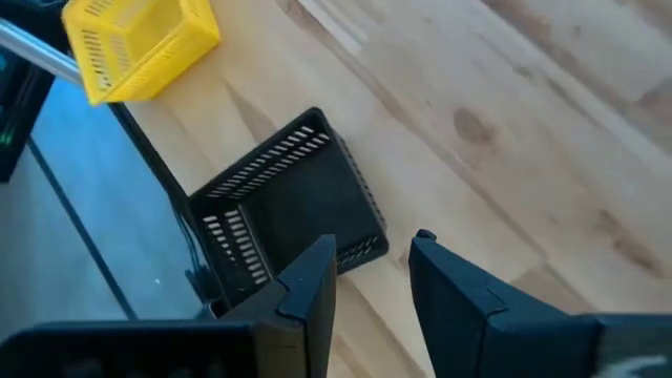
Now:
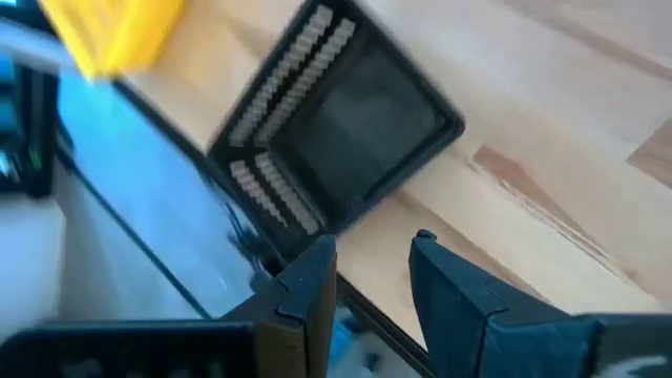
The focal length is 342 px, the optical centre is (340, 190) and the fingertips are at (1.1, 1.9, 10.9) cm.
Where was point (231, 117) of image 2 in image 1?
[215, 179]
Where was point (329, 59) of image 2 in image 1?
[301, 154]
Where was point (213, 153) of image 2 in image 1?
[192, 200]
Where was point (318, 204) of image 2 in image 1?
[270, 262]
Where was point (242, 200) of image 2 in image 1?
[203, 240]
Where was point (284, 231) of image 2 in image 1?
[234, 273]
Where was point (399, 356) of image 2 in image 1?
out of view
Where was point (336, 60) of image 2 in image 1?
[306, 156]
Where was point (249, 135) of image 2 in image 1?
[225, 192]
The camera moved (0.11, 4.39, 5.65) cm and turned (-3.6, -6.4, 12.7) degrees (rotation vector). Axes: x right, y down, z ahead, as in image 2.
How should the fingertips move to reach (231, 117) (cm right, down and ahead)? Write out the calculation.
Same point in image 1: (215, 179)
Lens distortion: small
Without the rotation = (215, 179) rotated by (3.6, 6.4, -12.7) degrees = (255, 181)
Disparity in y = 181 - 117 = 64 px
Pixels from centre = 181 - 190 = -9 px
Depth = (focal length * move down - pixels from centre * move ahead) / disparity = (342 * 4.39 - (-9) * 5.65) / 64 = (1501.38 - (-50.85)) / 64 = 1552.23 / 64 = 24.3 cm
Right of the camera = (x - centre x) * depth / focal length = (231 - 340) * 24.3 / 342 = -7.7 cm
Down from the camera = (y - centre y) * depth / focal length = (117 - 190) * 24.3 / 342 = -5.2 cm
From the fingertips = (right, down, depth) - fingertips = (-7.7, -5.2, 24.3) - (1.1, 1.9, 10.9) = (-8.8, -7.1, 13.4) cm
Between the fingers? no
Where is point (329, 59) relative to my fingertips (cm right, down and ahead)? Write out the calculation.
Same point in image 1: (301, 154)
Lens distortion: small
Without the rotation = (301, 154) rotated by (3.6, 6.4, -12.7) degrees = (330, 138)
Disparity in y = 138 - 59 = 79 px
Pixels from centre = 138 - 190 = -52 px
Depth = (focal length * move down - pixels from centre * move ahead) / disparity = (342 * 4.39 - (-52) * 5.65) / 79 = (1501.38 - (-293.8)) / 79 = 1795.18 / 79 = 22.7 cm
Right of the camera = (x - centre x) * depth / focal length = (329 - 340) * 22.7 / 342 = -0.7 cm
Down from the camera = (y - centre y) * depth / focal length = (59 - 190) * 22.7 / 342 = -8.7 cm
From the fingertips = (right, down, depth) - fingertips = (-0.7, -8.7, 22.7) - (1.1, 1.9, 10.9) = (-1.8, -10.6, 11.8) cm
Between the fingers? no
